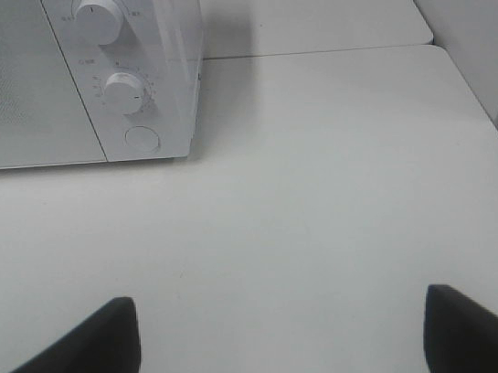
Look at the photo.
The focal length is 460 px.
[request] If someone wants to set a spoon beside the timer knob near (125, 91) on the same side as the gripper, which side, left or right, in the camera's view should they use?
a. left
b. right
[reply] b. right
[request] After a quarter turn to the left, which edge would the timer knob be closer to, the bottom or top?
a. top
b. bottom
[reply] b. bottom
